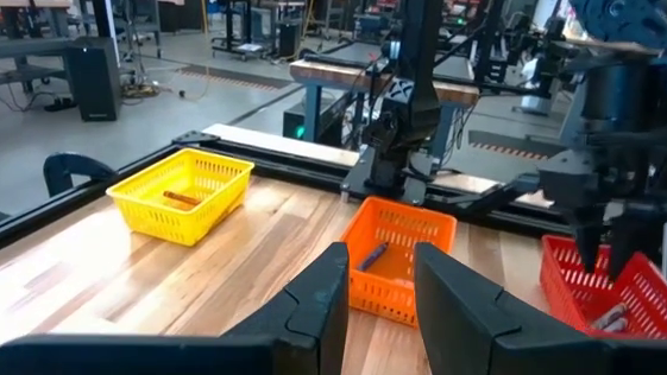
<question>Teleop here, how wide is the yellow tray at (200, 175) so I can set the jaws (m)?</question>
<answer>I'd estimate 0.169m.</answer>
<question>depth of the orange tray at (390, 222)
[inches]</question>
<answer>It's about 19.2in away.</answer>
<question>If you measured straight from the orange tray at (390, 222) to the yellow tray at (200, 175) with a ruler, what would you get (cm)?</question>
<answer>~28.8cm</answer>
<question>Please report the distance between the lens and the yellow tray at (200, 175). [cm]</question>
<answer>It's 56.3cm away.</answer>
